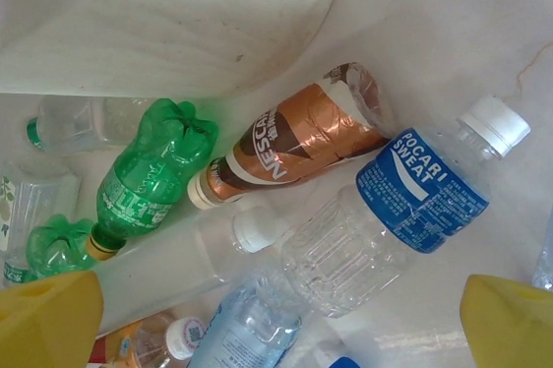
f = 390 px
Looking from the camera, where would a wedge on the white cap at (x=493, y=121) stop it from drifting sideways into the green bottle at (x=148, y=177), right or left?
Left.
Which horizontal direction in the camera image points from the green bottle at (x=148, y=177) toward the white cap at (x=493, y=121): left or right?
Right.
